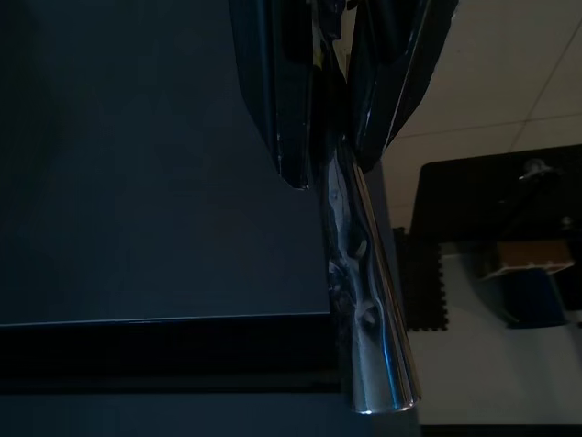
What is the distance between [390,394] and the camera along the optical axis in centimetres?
7.4

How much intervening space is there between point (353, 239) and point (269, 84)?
3.7cm

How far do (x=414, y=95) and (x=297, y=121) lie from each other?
2.5 centimetres

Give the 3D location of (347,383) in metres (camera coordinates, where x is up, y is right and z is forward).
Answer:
(-0.036, 0.012, 0.079)

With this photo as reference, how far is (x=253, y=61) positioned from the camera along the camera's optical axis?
6.8cm

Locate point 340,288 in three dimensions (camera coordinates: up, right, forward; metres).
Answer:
(-0.016, 0.011, 0.083)

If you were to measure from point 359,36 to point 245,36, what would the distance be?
0.02 meters

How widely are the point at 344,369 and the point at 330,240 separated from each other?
29 mm

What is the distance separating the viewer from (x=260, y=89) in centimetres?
7.1

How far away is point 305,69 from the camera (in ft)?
0.22

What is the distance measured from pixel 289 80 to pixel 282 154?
0.02 meters

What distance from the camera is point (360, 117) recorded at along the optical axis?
0.267ft

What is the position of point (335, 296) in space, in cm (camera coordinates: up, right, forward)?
(-1.8, 1.0, 8.4)

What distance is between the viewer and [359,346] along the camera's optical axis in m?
0.08

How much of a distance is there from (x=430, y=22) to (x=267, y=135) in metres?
0.04

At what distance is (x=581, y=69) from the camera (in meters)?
0.96

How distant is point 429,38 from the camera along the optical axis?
0.07m

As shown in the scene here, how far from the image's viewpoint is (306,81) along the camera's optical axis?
0.226 feet
